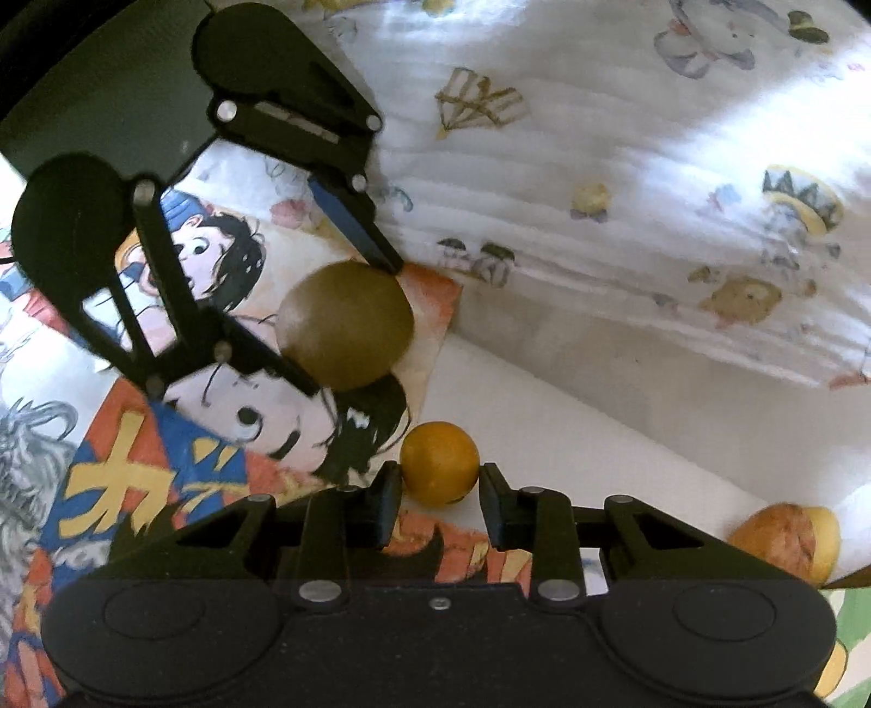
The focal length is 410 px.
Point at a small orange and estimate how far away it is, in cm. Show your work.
Pixel: (440, 461)
Edge pixels: (434, 422), (446, 504)
Size in pixels = sqrt((446 - 434)^2 + (504 - 422)^2) = 83 px
Actual size ≈ 2.8 cm
Depth = focal length * actual size / size in pixels = 410 * 2.8 / 83 = 13.8 cm
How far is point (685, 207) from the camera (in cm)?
11.3
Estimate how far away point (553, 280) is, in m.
0.155
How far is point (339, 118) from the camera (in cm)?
12.3
